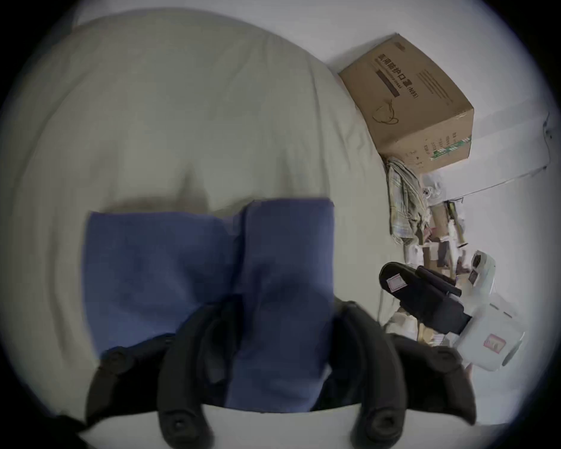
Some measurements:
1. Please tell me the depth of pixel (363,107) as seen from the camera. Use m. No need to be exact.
0.62 metres
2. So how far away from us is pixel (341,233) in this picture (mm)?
284 millimetres
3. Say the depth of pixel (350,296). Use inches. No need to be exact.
11 inches
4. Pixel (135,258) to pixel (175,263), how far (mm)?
35 millimetres
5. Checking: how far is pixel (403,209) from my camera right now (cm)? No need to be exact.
52 centimetres
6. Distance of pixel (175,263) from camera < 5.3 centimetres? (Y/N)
N
